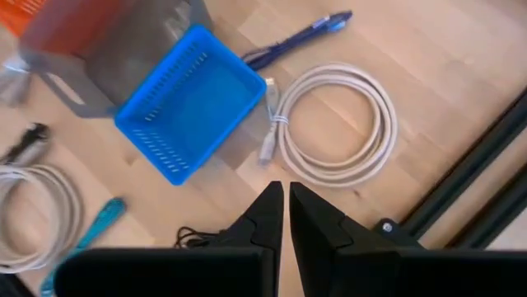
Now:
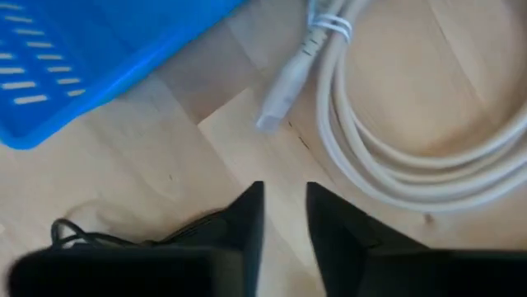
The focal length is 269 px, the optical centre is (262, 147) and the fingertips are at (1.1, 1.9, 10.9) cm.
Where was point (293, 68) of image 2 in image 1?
[268, 137]
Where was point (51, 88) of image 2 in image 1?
[179, 166]
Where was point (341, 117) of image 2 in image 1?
[292, 153]
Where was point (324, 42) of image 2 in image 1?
[277, 126]
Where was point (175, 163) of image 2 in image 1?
[228, 191]
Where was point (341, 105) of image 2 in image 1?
[290, 147]
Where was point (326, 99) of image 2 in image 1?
[283, 147]
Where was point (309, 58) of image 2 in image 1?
[272, 132]
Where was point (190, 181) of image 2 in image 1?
[235, 198]
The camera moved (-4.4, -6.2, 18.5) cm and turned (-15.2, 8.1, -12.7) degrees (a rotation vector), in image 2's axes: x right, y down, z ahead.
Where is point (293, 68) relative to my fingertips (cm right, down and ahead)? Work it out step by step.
Match in image 1: (268, 137)
Lens distortion: small
Corrected for the turn = (268, 137) rotated by (15.2, -8.1, 12.7) degrees = (240, 61)
Shift in x = 240 − 293 = -53 px
Pixels from centre = 240 − 262 = -22 px
Depth = (focal length × move right − pixels from centre × move ahead) ÷ shift = (269 × (-4.4) − (-22) × 18.5) ÷ (-53) = (-1183.6 − (-407)) ÷ (-53) = -776.6 ÷ (-53) = 14.7 cm
Right of the camera = (x − centre x) × depth ÷ focal length = (293 − 262) × 14.7 ÷ 269 = 1.7 cm
Down from the camera = (y − centre y) × depth ÷ focal length = (68 − 147) × 14.7 ÷ 269 = -4.3 cm
Offset = (right, down, depth) − fingertips = (1.7, -4.3, 14.7) − (1.1, 1.9, 10.9) = (0.6, -6.2, 3.8) cm
Between the fingers? no
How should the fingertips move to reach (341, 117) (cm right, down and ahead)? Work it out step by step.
Match in image 1: (292, 153)
Lens distortion: small
Corrected for the turn = (292, 153) rotated by (15.2, -8.1, 12.7) degrees = (260, 83)
Shift in x = 260 − 341 = -81 px
Pixels from centre = 260 − 262 = -2 px
Depth = (focal length × move right − pixels from centre × move ahead) ÷ shift = (269 × (-4.4) − (-2) × 18.5) ÷ (-81) = (-1183.6 − (-37)) ÷ (-81) = -1146.6 ÷ (-81) = 14.2 cm
Right of the camera = (x − centre x) × depth ÷ focal length = (341 − 262) × 14.2 ÷ 269 = 4.2 cm
Down from the camera = (y − centre y) × depth ÷ focal length = (117 − 147) × 14.2 ÷ 269 = -1.6 cm
Offset = (right, down, depth) − fingertips = (4.2, -1.6, 14.2) − (1.1, 1.9, 10.9) = (3.1, -3.5, 3.3) cm
Between the fingers? no
